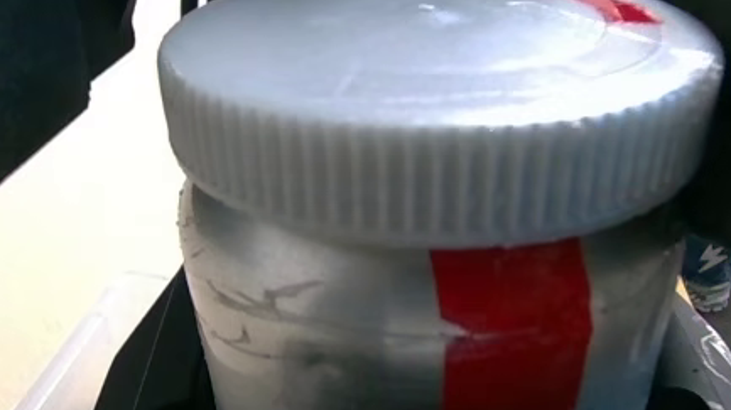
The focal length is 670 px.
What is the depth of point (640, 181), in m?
0.061
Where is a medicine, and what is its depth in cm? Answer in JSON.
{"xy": [431, 157], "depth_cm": 5.6}
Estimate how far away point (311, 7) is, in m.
0.082
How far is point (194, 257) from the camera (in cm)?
7.5
